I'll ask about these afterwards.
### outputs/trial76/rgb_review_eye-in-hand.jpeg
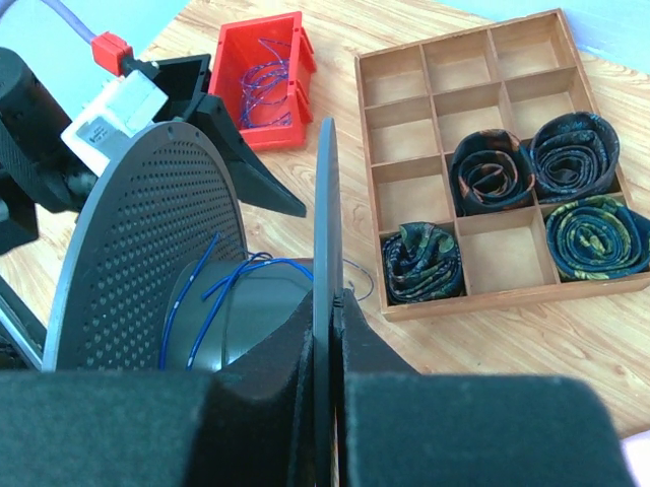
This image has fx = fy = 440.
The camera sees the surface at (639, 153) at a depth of 471 mm.
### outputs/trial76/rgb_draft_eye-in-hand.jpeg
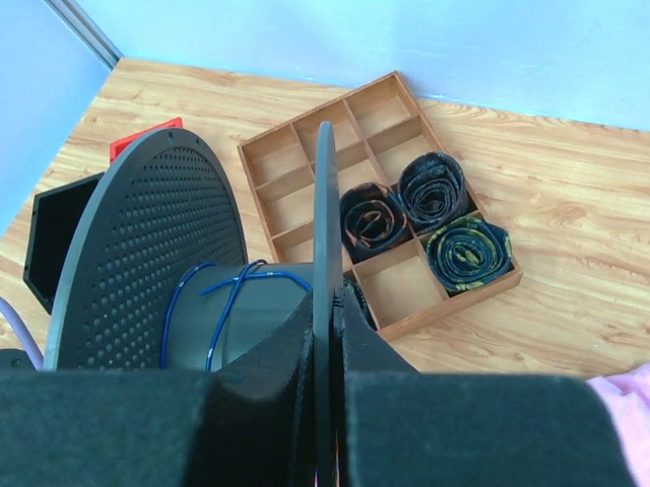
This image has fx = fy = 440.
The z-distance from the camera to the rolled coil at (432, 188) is 551 mm.
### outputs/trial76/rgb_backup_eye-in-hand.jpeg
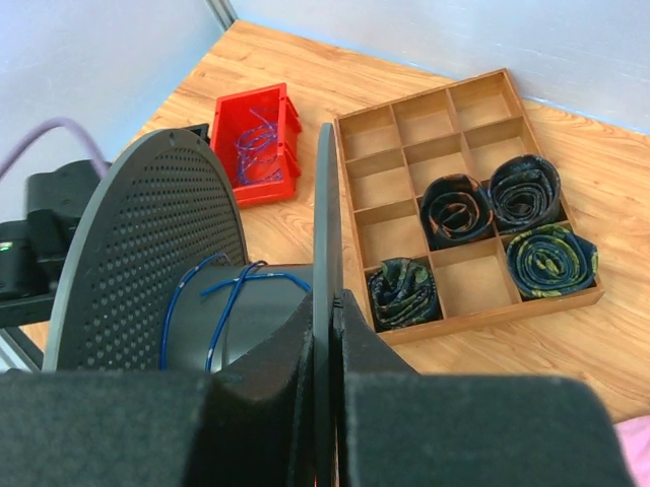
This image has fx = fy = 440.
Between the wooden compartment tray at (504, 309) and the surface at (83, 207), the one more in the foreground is the surface at (83, 207).
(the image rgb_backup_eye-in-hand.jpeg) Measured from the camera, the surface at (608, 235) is 515 mm away.
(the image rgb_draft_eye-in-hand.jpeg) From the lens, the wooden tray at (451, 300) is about 478 mm away.
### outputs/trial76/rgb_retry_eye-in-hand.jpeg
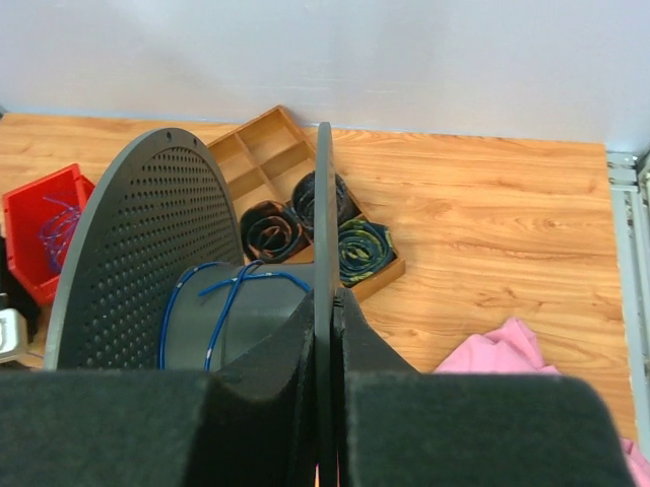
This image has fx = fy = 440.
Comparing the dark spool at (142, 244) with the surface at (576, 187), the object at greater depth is the surface at (576, 187).
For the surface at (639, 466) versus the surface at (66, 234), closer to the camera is the surface at (639, 466).
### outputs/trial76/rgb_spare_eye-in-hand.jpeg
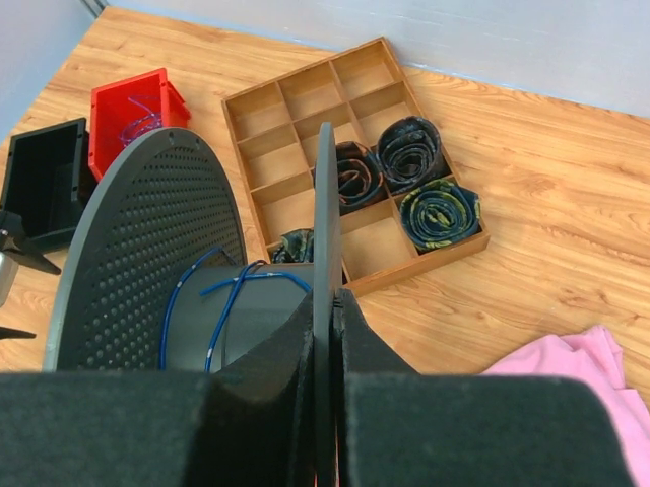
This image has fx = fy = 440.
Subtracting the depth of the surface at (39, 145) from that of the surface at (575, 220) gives -162 mm.
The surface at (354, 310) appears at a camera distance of 119 mm.
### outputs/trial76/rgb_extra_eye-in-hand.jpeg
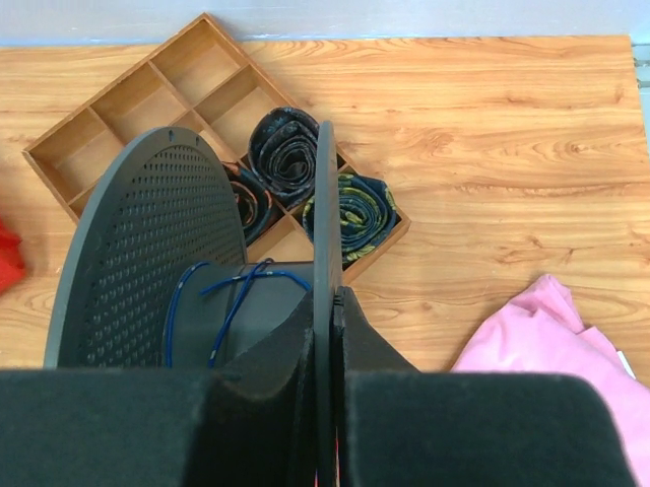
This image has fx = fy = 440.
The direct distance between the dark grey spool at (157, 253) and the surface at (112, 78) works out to 508 mm.
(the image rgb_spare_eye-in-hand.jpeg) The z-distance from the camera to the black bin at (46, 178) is 707 mm.
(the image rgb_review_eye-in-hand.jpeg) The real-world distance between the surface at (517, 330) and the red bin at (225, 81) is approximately 488 mm.
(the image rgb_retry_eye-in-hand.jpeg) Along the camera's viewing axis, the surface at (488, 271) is 586 mm out.
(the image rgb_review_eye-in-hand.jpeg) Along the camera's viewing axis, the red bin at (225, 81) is 607 mm out.
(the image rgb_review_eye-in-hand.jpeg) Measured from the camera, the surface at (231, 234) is 219 mm away.
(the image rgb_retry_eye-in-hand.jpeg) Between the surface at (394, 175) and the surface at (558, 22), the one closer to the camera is the surface at (558, 22).
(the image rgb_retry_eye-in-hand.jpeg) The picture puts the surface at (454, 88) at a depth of 620 mm.
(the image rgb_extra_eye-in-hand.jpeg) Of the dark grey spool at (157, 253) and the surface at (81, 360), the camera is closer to the surface at (81, 360).
